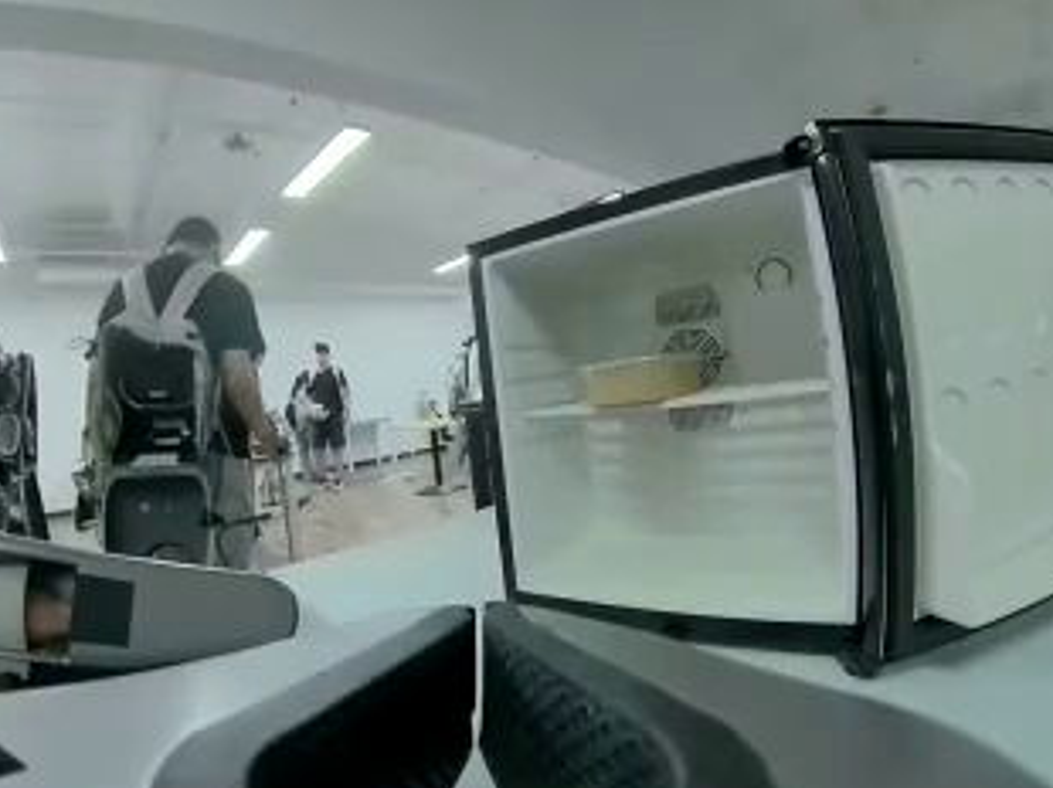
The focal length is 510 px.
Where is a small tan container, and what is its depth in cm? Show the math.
Location: (647, 378)
Edges: (586, 387), (698, 376)
Size in the image = √((698 − 586)² + (387 − 376)²) = 113 px
True size ≈ 12.7 cm
Depth = focal length × true size / size in the image = 510 × 12.7 / 113 = 57.3 cm
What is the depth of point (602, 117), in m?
2.421
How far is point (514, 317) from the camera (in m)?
0.662
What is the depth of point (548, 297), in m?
0.721
